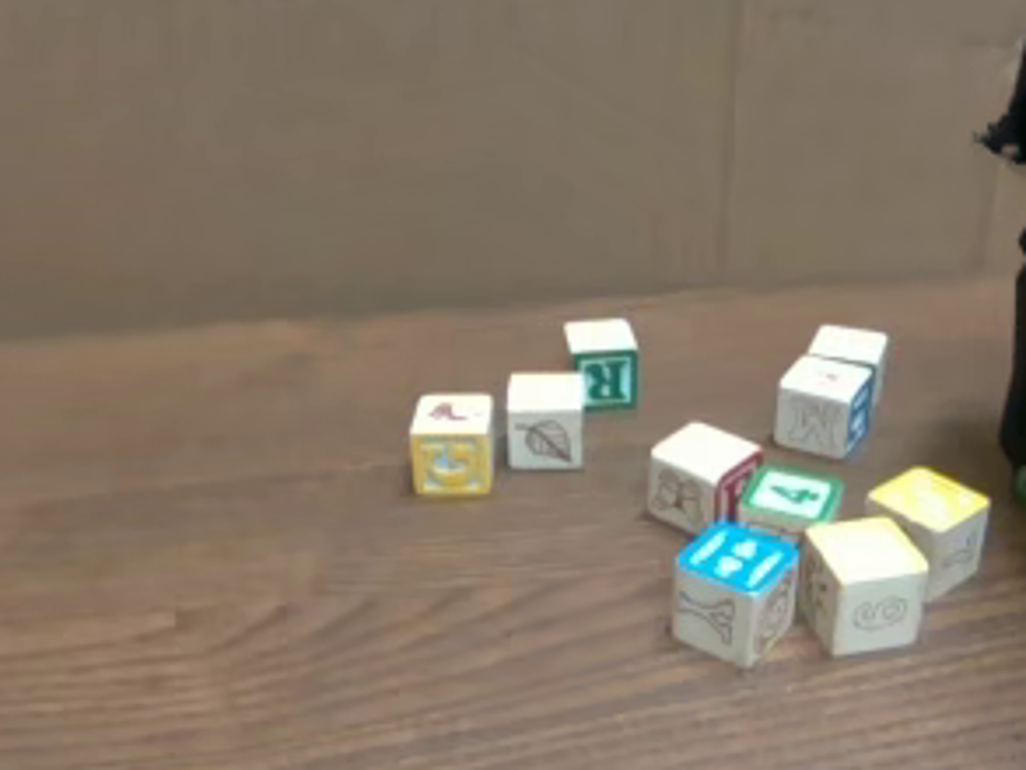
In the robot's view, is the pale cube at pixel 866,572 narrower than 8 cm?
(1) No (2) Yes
2
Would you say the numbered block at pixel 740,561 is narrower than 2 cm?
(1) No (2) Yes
1
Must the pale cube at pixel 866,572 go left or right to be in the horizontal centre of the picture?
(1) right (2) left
2
